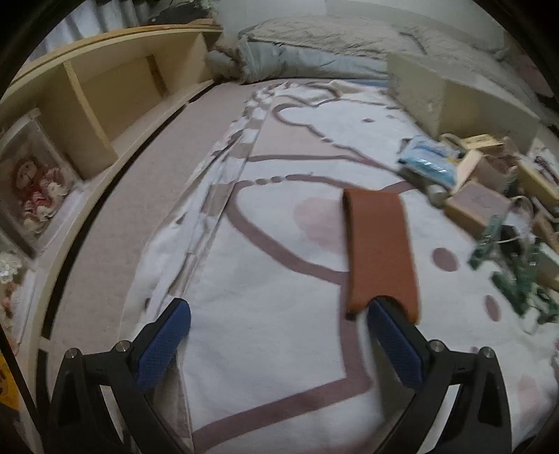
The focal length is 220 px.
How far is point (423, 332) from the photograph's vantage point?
92mm

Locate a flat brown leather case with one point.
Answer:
(378, 252)

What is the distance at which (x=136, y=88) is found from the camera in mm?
545

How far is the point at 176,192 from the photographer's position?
230 millimetres

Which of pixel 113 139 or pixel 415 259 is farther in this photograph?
pixel 113 139

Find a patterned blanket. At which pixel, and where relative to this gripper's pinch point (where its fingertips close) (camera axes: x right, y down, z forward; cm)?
[286, 350], offset (0.5, 2.1, -3.3)

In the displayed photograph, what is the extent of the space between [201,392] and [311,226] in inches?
4.98

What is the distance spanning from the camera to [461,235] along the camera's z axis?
0.450ft

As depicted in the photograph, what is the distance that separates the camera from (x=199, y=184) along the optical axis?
19.0cm

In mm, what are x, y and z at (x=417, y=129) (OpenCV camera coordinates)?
(236, -185, 269)

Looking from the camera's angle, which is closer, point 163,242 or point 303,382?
point 303,382

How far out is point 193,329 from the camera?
0.356 ft

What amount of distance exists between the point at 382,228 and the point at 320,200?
0.180ft

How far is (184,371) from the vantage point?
0.094 metres

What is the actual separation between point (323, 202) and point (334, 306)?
0.085 metres

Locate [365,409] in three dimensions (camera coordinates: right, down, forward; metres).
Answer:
(0.042, 0.080, 0.071)

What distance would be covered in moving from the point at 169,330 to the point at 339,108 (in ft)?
1.351

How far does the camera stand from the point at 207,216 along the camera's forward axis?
160 millimetres

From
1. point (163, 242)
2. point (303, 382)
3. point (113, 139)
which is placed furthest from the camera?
point (113, 139)
